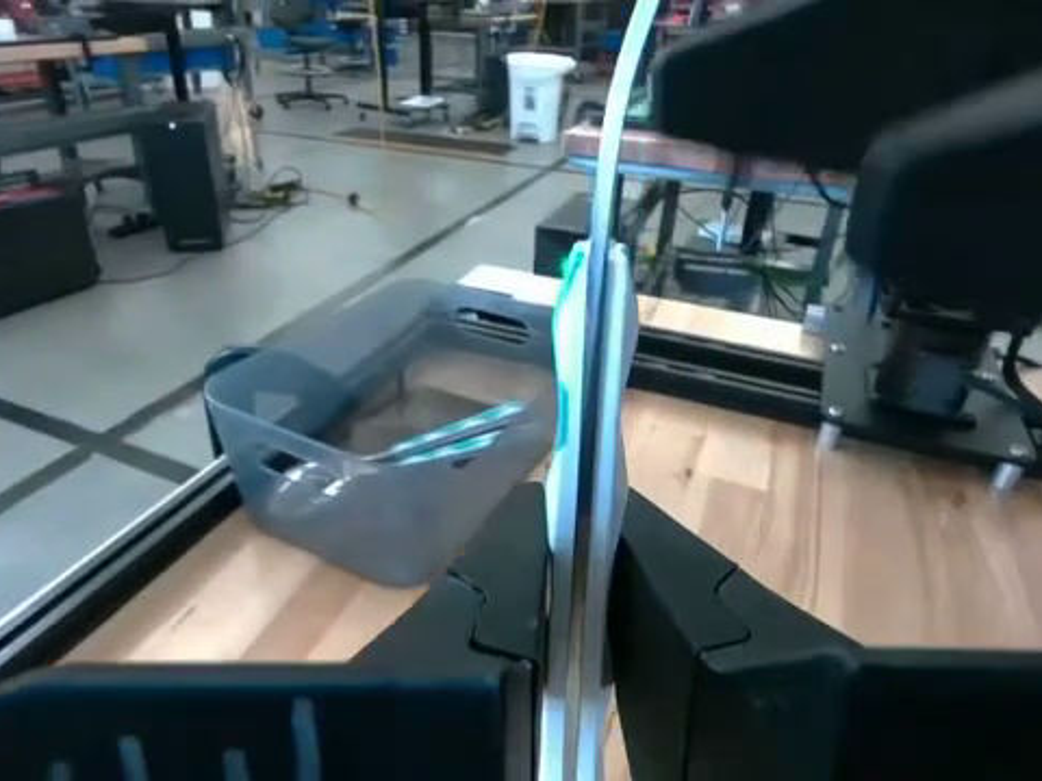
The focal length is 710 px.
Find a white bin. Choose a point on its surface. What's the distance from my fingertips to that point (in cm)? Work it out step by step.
Where the fingertips would meet: pixel (569, 519), depth: about 11.0 cm
White bin: pixel (539, 68), depth: about 473.4 cm
Ahead = object depth - fingertip depth = 473.4 - 11.0 = 462.4 cm
Right of the fingertips: about 22.9 cm
Down from the fingertips: about -224.0 cm
Total distance = sqrt(ahead^2 + right^2 + down^2) = sqrt(462.4^2 + 22.9^2 + (-224.0)^2) = 514.3 cm
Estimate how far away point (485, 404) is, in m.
0.500
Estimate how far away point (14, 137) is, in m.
2.862
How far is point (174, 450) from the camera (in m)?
1.889
